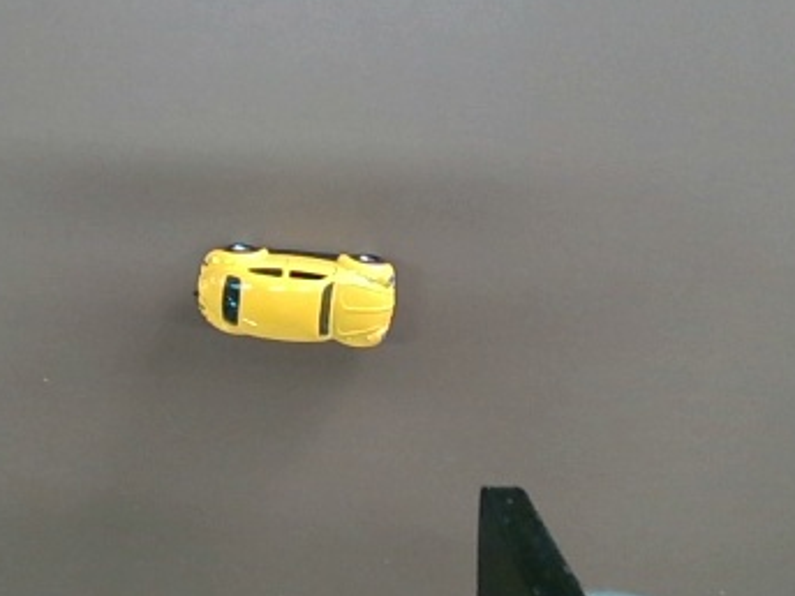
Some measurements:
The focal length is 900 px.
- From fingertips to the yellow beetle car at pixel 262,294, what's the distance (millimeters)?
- 297 mm
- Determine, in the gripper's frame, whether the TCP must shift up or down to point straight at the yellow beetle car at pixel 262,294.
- down
